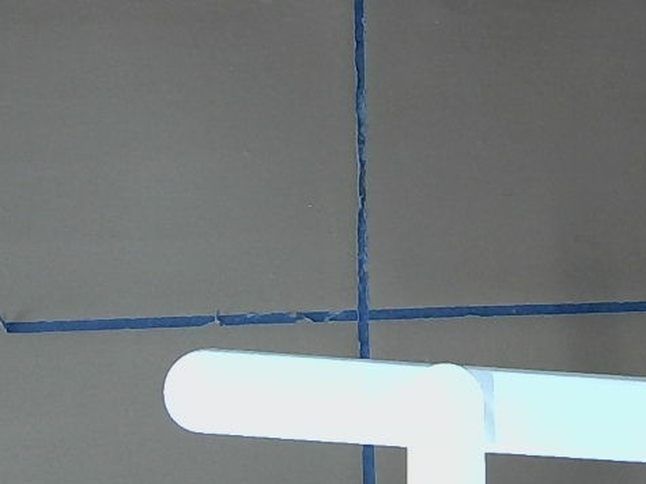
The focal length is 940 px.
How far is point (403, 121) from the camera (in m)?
0.917
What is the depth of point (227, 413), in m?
0.462
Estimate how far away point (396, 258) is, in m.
0.859
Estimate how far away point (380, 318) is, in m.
0.836
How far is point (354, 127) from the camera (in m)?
0.916
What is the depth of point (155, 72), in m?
0.927
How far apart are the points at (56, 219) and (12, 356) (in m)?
0.129
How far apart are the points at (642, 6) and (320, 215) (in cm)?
40.6
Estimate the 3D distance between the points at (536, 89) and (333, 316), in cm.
30.6
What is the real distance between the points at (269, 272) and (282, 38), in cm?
25.4
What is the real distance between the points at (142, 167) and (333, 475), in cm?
33.9
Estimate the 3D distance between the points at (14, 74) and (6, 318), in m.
0.251
